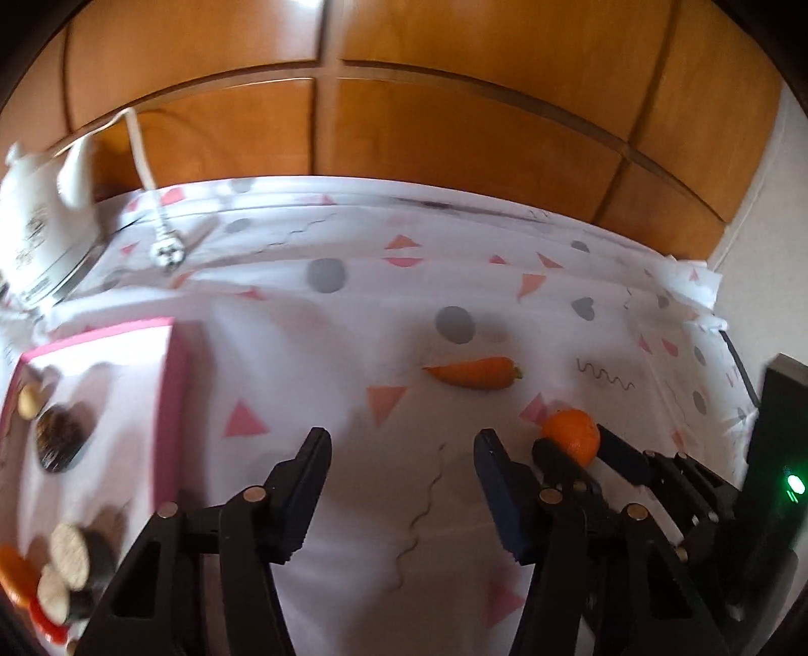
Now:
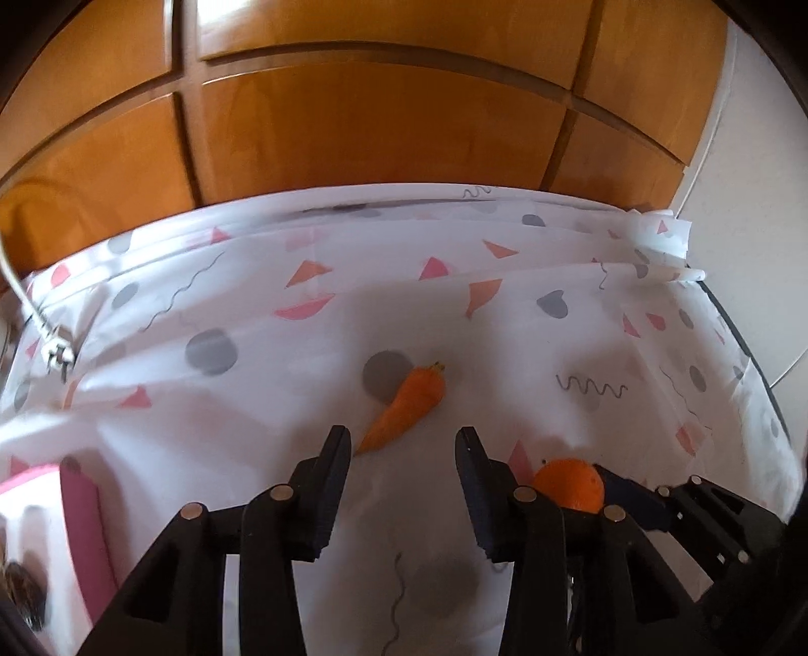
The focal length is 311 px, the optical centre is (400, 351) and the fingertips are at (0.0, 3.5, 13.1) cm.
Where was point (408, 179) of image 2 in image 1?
[487, 193]
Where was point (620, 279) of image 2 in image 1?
[643, 305]
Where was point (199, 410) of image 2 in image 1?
[304, 314]
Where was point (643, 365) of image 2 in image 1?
[650, 374]
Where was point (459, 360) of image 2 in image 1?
[508, 327]
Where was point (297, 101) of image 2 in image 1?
[413, 113]
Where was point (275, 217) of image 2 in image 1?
[378, 198]
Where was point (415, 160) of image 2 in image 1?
[494, 179]
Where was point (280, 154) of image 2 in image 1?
[390, 150]
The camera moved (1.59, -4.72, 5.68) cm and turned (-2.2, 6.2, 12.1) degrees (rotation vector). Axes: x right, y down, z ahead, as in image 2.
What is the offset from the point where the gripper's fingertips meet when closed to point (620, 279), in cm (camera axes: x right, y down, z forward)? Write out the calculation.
In image 1: (643, 305)
Lens distortion: too large to triangulate
Estimated depth ≈ 22.9 cm
Right of the camera ≈ 20.3 cm
Down from the camera ≈ -6.7 cm
From the fingertips = (right, down, depth) - fingertips = (20.3, -6.7, 22.9) - (0.0, 3.5, 13.1) = (20.3, -10.2, 9.8) cm
Between the fingers? no
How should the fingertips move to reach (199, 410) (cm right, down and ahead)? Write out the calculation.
In image 1: (304, 314)
Lens distortion: too large to triangulate
Estimated depth ≈ 13.7 cm
Right of the camera ≈ -10.7 cm
Down from the camera ≈ 3.1 cm
From the fingertips = (right, down, depth) - fingertips = (-10.7, 3.1, 13.7) - (0.0, 3.5, 13.1) = (-10.7, -0.4, 0.6) cm
Between the fingers? no
